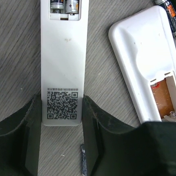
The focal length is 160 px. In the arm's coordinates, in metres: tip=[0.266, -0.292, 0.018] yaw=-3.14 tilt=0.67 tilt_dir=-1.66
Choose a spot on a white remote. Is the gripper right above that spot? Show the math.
White remote: at (64, 61)
Spot straight below the gripper: (62, 98)
Gap right in the image: about 0.000 m
Gap up in the image: about 0.036 m
Image right, in the arm's axes = (cos(yaw), sin(yaw)) = (cos(-3.14), sin(-3.14)) = (-1.000, -0.002)
Image up, in the arm's axes = (-sin(yaw), cos(yaw)) = (0.002, -1.000)
Move = gap right * image right + gap up * image up = 0.000 * (-1.000, -0.002) + 0.036 * (0.002, -1.000) = (0.000, -0.036) m
Goal = tip + move = (0.266, -0.292) + (0.000, -0.036) = (0.266, -0.328) m
Distance to move = sqrt(0.000^2 + (-0.036)^2) = 0.036 m
Lined up (within 0.02 m)? 0.036 >= 0.02, so no
